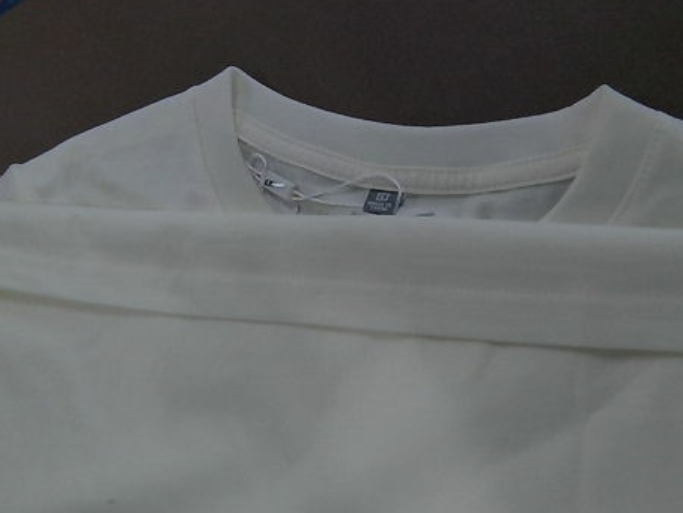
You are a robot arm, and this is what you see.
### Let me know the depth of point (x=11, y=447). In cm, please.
35.1 cm.

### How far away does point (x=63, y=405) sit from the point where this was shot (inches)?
Point (x=63, y=405) sits about 13.5 in away.

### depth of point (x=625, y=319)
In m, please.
I'd say 0.264 m.

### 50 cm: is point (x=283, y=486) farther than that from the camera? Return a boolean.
False

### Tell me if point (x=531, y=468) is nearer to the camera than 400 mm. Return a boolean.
True

